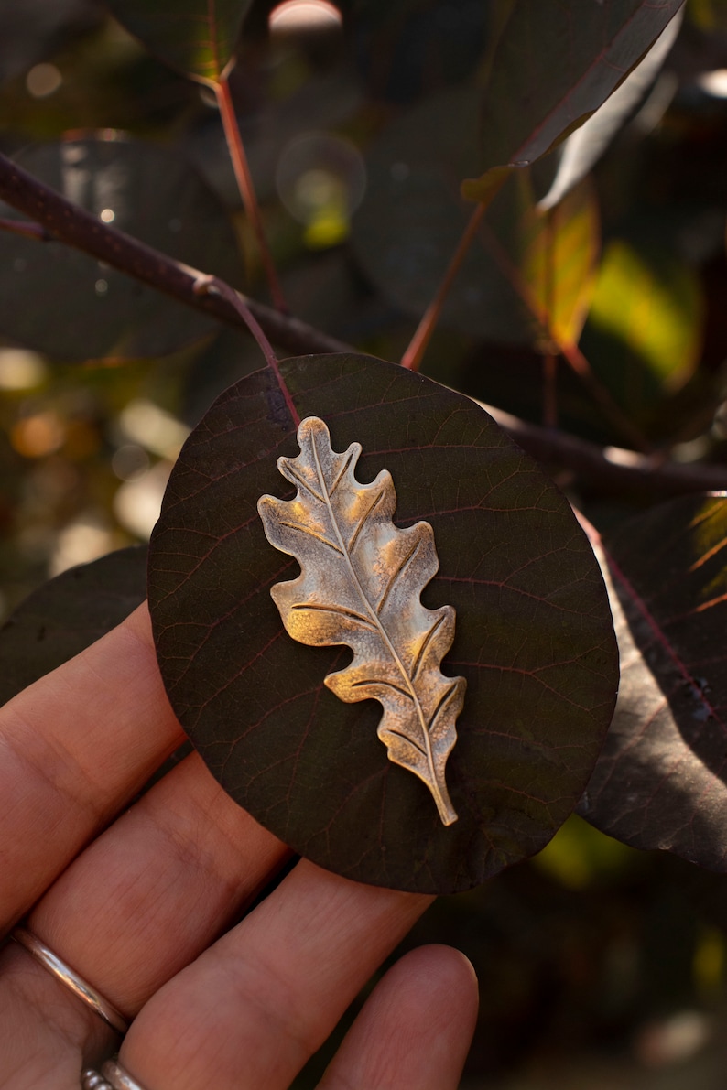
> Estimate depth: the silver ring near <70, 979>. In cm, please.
16.0
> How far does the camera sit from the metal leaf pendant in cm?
14.0
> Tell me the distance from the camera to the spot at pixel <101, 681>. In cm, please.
15.6
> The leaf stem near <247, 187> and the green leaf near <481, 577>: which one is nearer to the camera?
green leaf
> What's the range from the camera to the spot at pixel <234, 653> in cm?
13.8
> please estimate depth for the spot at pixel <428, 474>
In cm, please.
14.1
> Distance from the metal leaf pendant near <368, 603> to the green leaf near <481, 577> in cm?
1.4
